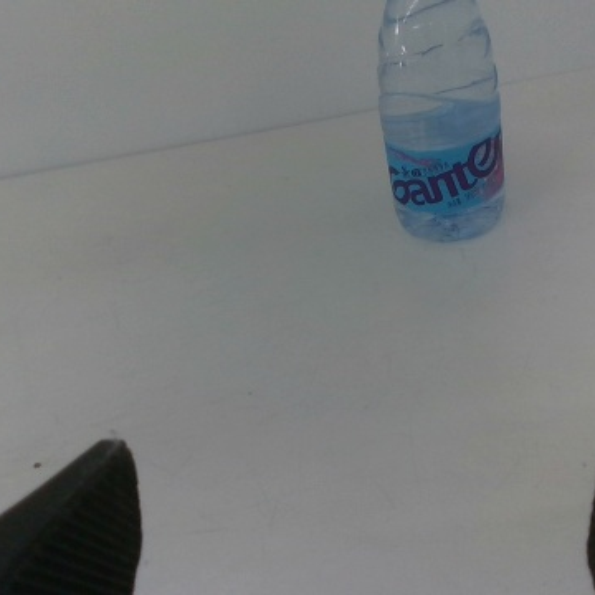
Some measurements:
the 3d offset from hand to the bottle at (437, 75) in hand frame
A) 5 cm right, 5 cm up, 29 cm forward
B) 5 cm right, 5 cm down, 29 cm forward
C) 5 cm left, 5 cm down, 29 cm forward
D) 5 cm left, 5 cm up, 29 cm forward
A
